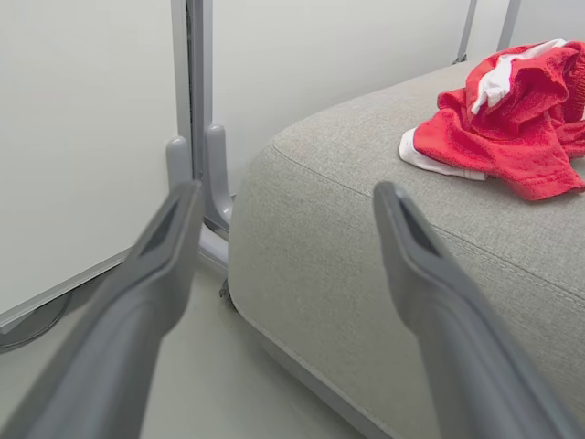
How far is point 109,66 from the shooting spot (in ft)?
1.862

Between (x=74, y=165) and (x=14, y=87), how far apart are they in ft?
0.425

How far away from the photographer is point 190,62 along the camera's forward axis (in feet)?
2.204

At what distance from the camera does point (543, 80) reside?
36.0 centimetres

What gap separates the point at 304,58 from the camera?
852mm

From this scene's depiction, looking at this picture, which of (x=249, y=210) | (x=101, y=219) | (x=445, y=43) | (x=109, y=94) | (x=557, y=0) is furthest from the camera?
(x=445, y=43)

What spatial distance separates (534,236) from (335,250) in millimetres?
166

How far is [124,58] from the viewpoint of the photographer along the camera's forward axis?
0.578 meters

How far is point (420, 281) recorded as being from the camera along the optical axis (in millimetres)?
76

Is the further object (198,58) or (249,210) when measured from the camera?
(198,58)

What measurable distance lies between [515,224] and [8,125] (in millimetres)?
539

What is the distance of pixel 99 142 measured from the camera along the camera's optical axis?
0.605 metres

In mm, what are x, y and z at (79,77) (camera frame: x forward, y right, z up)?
(545, -266, 178)

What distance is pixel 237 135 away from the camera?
2.664ft

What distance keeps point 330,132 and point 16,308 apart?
1.591 ft

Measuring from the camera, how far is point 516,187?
35.9 cm

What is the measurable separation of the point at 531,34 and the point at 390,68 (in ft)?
1.434

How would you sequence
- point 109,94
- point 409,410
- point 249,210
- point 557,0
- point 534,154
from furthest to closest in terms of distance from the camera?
point 557,0 → point 109,94 → point 249,210 → point 409,410 → point 534,154

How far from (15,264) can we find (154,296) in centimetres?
61.1

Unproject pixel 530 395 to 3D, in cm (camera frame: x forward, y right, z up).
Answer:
(5.7, 2.9, -2.2)

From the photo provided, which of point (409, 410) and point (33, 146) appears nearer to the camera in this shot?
point (409, 410)

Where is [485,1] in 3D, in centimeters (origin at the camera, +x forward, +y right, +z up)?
(124.9, 58.1, 65.2)

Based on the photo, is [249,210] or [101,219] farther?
[101,219]
